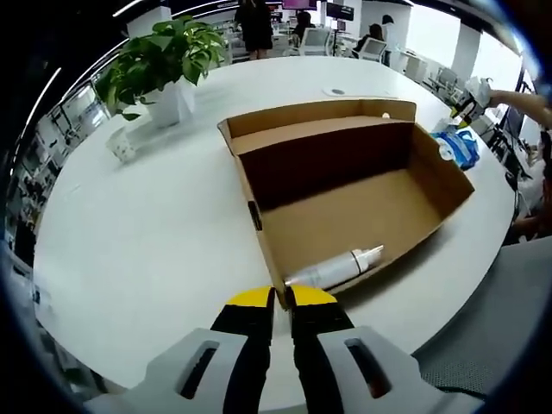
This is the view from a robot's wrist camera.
1. distance from camera to the spot at x=356, y=258 (inches)? A rough figure will do.
7
2. how about the white tube located at x=336, y=269, is it farther than 20 inches from the camera
Answer yes or no.
no
3. Estimate depth: the shoe box located at x=345, y=191. Measure in inches. A rough figure will do.
10
4. Given 20 inches, is the spot at x=199, y=60 nearer the camera than that? Answer yes or no.
yes
5. 5 inches — is the spot at x=325, y=102 closer than that to the camera? Answer yes or no.
no
6. Which is nearer to the camera, would you say: the spot at x=362, y=66 or the spot at x=142, y=265?
spot at x=142, y=265
